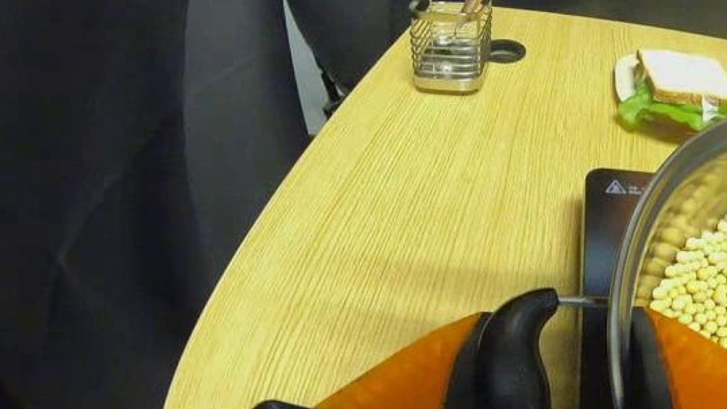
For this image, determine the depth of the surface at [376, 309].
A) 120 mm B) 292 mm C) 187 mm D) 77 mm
B) 292 mm
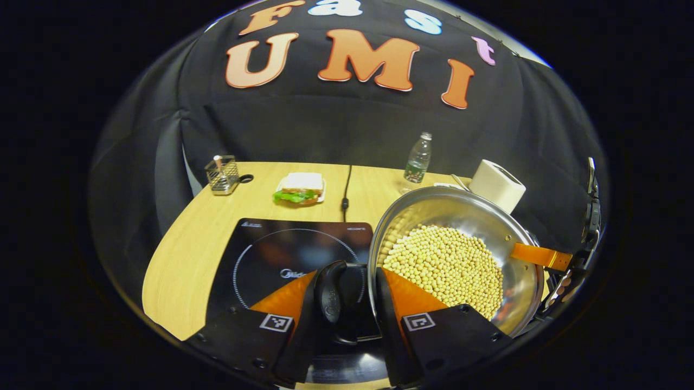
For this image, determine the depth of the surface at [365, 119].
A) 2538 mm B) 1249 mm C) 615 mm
C) 615 mm
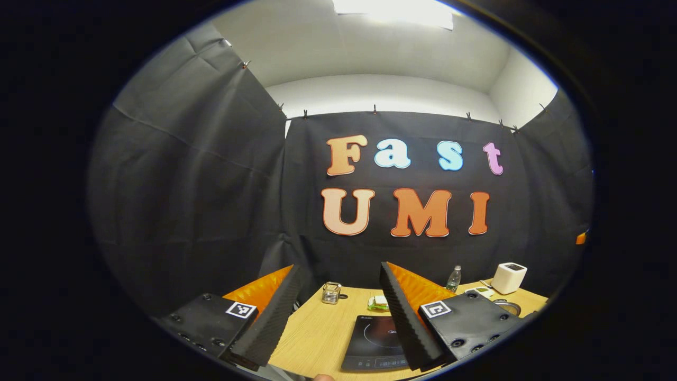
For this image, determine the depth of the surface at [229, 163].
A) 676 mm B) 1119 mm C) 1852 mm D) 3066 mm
A) 676 mm
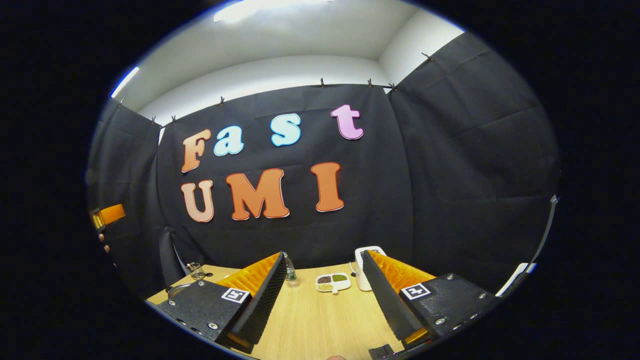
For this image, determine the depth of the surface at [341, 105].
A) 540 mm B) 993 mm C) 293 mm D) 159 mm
B) 993 mm
